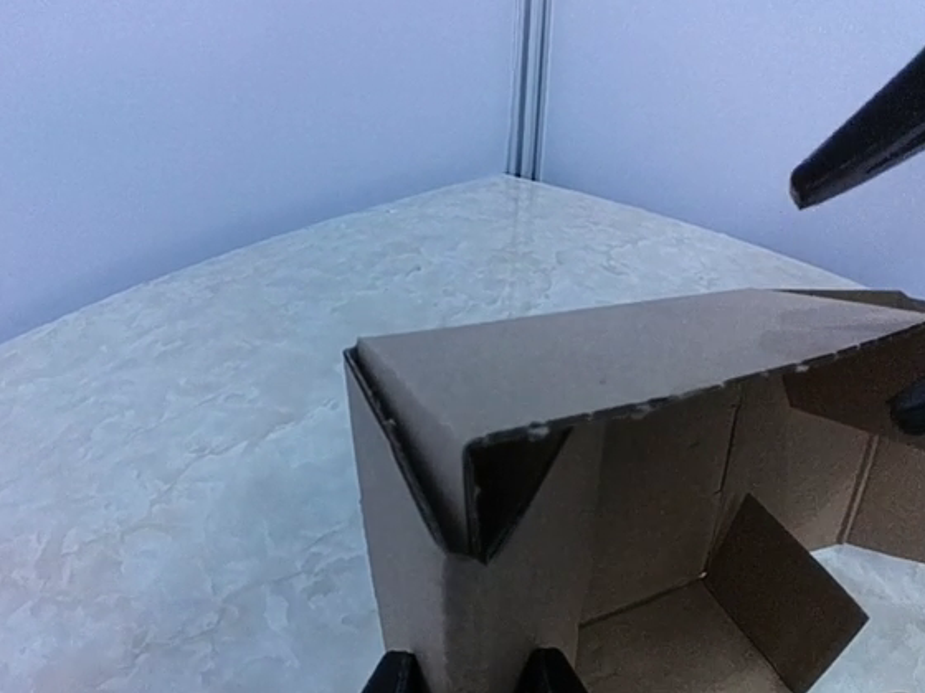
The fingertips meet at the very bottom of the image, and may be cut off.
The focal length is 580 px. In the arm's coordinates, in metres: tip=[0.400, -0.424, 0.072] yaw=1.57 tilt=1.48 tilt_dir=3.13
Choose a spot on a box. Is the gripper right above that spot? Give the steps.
Box: at (611, 485)
Going straight down, the gripper lands at: (471, 672)
Offset right in the image: about 0.038 m
Offset up in the image: about 0.057 m
Image right, in the arm's axes = (cos(yaw), sin(yaw)) = (cos(1.57), sin(1.57)) = (0.001, 1.000)
Image up, in the arm's axes = (-sin(yaw), cos(yaw)) = (-1.000, 0.001)
Move = offset right * image right + offset up * image up = 0.038 * (0.001, 1.000) + 0.057 * (-1.000, 0.001) = (-0.057, 0.038) m
Target = tip + move = (0.400, -0.424) + (-0.057, 0.038) = (0.343, -0.386) m
Distance to move = sqrt((-0.057)^2 + 0.038^2) = 0.069 m
Lined up (within 0.02 m)? 0.069 >= 0.02, so no
